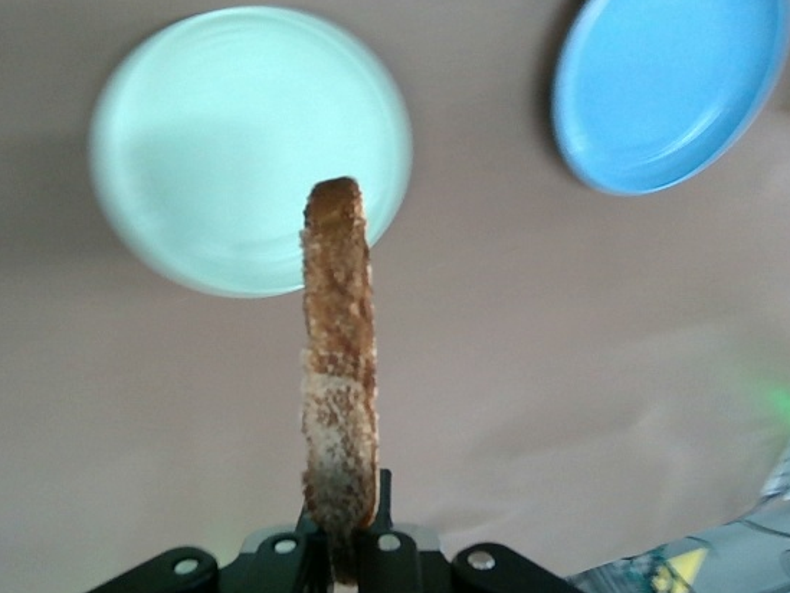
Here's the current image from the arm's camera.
Q: What's the physical length of the slice? Round it. Reply in plain English.
A: The real-world length of the slice comes to approximately 9 centimeters.
Q: What's the camera depth reading for the pale green plate at 210,171? Round it. Reply in plain English.
A: In this image, the depth of the pale green plate at 210,171 is roughly 39 centimeters.
Q: Identify the one closer to the camera: the blue plate at 671,77 or the slice. Reply in plain English.
A: Of the blue plate at 671,77 and the slice, the camera is closer to the slice.
Q: Is the slice more than 4 centimeters wide, edge to edge?
A: No
Q: Length of the straight line joining the pale green plate at 210,171 and the slice at 340,400? Round it. Reply in plain English.
A: Straight-line distance, the pale green plate at 210,171 to the slice: 30 centimeters.
